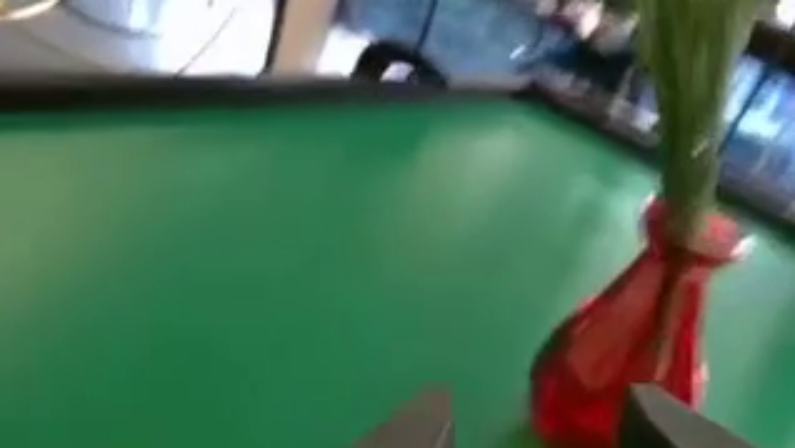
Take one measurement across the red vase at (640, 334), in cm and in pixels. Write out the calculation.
Real size: about 5.4 cm
Endpoints: (590, 298), (702, 379)
Size in pixels = sqrt((702 - 590)^2 + (379 - 298)^2) = 138 px
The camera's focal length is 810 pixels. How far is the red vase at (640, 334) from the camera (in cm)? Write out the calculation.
Distance = focal length * real size / size in pixels = 810 * 5.4 / 138 = 31.7 cm
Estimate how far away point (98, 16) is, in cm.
318.0
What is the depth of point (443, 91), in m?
0.730
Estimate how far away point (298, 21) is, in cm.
231.8
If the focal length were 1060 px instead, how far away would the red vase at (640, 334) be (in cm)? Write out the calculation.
Distance = focal length * real size / size in pixels = 1060 * 5.4 / 138 = 41.5 cm
